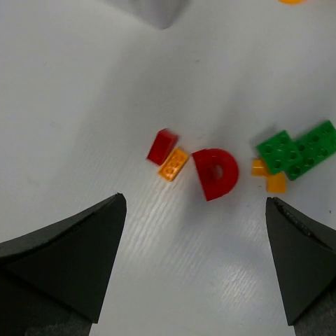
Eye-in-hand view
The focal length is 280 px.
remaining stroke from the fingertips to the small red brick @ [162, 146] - 107 mm
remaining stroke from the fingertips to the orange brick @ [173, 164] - 96 mm
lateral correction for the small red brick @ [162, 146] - left by 38 mm
